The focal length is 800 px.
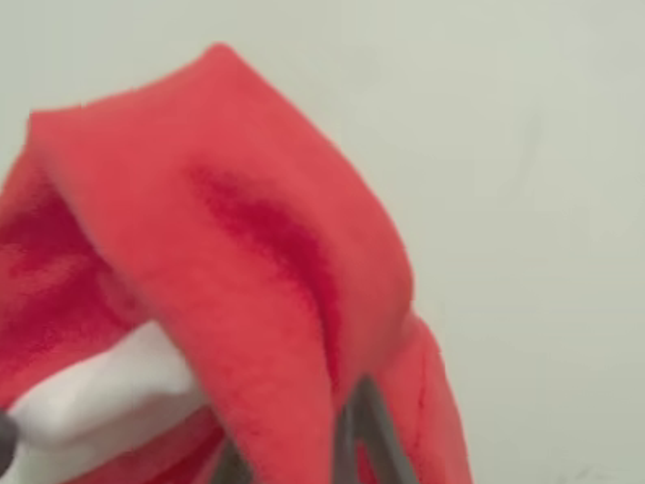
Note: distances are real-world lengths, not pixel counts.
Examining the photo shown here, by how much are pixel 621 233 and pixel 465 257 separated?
0.106 metres

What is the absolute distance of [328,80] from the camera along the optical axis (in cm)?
57.4

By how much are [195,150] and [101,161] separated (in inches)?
0.44

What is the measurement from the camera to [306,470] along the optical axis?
8.2cm

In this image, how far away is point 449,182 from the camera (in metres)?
0.565

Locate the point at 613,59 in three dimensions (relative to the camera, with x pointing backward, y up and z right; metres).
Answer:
(-0.512, 0.111, 0.180)

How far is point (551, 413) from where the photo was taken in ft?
1.927

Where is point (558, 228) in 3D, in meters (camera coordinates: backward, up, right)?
(-0.550, 0.009, 0.161)

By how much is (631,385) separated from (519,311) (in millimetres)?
98

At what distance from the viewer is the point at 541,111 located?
1.752ft

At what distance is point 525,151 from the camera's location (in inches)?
21.41

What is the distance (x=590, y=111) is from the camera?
52.5 cm

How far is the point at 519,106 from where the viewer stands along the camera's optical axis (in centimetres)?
53.8

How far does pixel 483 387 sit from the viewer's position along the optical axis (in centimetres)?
59.8

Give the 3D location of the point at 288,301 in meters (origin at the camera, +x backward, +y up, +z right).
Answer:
(-0.094, -0.007, -0.004)

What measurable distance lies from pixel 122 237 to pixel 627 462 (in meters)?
0.573

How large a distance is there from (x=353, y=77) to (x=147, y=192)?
48.5cm

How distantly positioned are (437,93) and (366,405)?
474 mm
